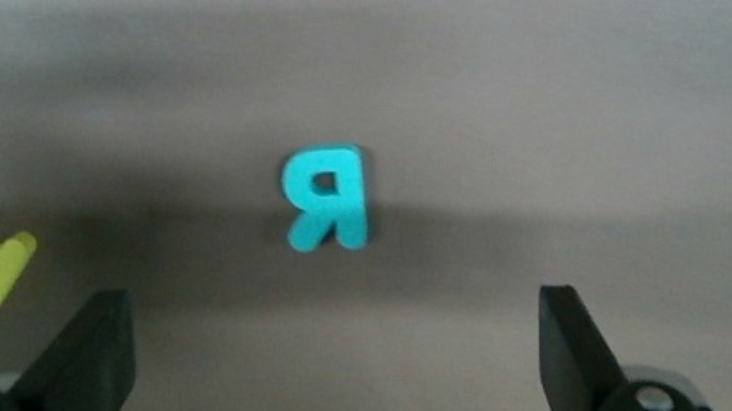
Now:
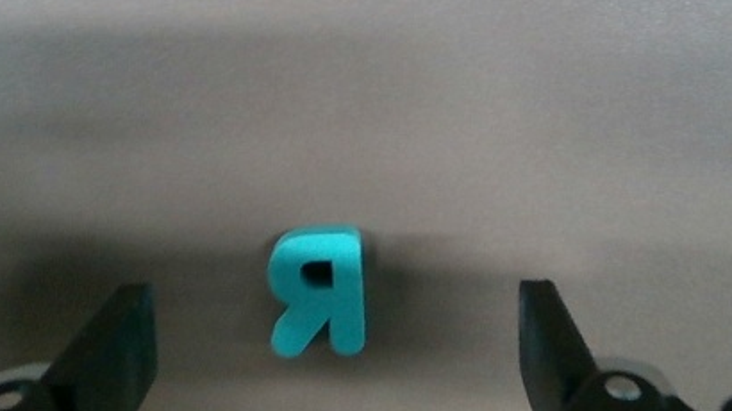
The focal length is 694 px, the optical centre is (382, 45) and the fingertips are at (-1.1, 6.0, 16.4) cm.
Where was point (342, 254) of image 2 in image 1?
[345, 166]
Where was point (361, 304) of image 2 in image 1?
[363, 207]
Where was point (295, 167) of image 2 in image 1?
[303, 96]
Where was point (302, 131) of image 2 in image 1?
[307, 66]
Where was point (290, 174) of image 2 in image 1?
[298, 102]
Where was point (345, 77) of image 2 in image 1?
[342, 20]
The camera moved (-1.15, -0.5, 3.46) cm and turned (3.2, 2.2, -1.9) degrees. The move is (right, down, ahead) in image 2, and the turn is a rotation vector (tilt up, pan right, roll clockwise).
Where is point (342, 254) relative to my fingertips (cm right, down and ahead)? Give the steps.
Same point in image 1: (345, 166)
Lens distortion: small
Without the rotation = (345, 166) rotated by (-3.2, -2.2, 1.9) degrees = (313, 205)
Parallax in y = 205 - 254 = -49 px
Pixels from centre = 205 - 45 = 160 px
Depth = (focal length * move down - pixels from centre * move ahead) / parallax = (694 * (-0.5) - 160 * 3.46) / (-49) = (-347 - 553.6) / (-49) = -900.6 / (-49) = 18.4 cm
Right of the camera = (x - centre x) * depth / focal length = (342 - 382) * 18.4 / 694 = -1.1 cm
Down from the camera = (y - centre y) * depth / focal length = (254 - 45) * 18.4 / 694 = 5.5 cm
Offset = (right, down, depth) - fingertips = (-1.1, 5.5, 18.4) - (-1.1, 6.0, 16.4) = (0.0, -0.5, 2.0) cm
If I closed now, would that point be between the fingertips? no
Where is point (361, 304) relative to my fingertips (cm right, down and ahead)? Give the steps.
Same point in image 1: (363, 207)
Lens distortion: small
Without the rotation = (363, 207) rotated by (-3.2, -2.2, 1.9) degrees = (330, 248)
Parallax in y = 248 - 304 = -56 px
Pixels from centre = 248 - 45 = 203 px
Depth = (focal length * move down - pixels from centre * move ahead) / parallax = (694 * (-0.5) - 203 * 3.46) / (-56) = (-347 - 702.38) / (-56) = -1049.38 / (-56) = 18.7 cm
Right of the camera = (x - centre x) * depth / focal length = (361 - 382) * 18.7 / 694 = -0.6 cm
Down from the camera = (y - centre y) * depth / focal length = (304 - 45) * 18.7 / 694 = 7.0 cm
Offset = (right, down, depth) - fingertips = (-0.6, 7.0, 18.7) - (-1.1, 6.0, 16.4) = (0.5, 1.0, 2.3) cm
If I closed now, would that point be between the fingertips? no
